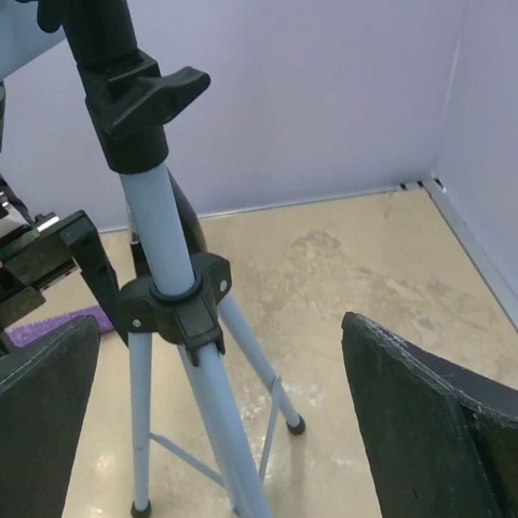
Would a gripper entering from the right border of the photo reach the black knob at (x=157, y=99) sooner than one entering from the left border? no
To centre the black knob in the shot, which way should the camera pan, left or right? left
